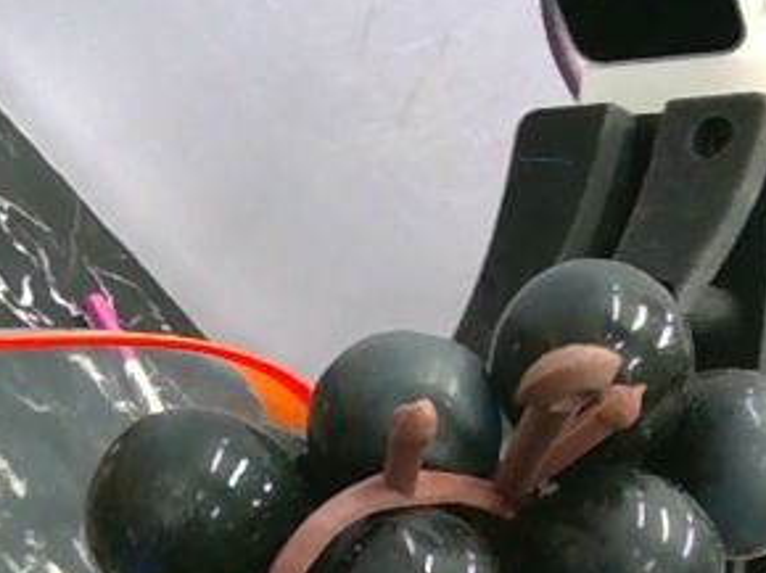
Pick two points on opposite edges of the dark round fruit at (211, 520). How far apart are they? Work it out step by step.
Physical size: about 1.8 cm
Endpoints: (107, 454), (272, 559)
Size in pixels = sqrt((272 - 107)^2 + (559 - 454)^2) = 196 px
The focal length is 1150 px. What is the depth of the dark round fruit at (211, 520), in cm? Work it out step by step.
Distance from the camera = focal length * physical size / size in pixels = 1150 * 1.8 / 196 = 10.6 cm
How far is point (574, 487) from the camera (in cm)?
10.4
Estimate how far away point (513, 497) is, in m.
0.107
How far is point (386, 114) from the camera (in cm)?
68.7
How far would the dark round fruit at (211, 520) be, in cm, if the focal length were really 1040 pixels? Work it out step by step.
Distance from the camera = focal length * physical size / size in pixels = 1040 * 1.8 / 196 = 9.6 cm
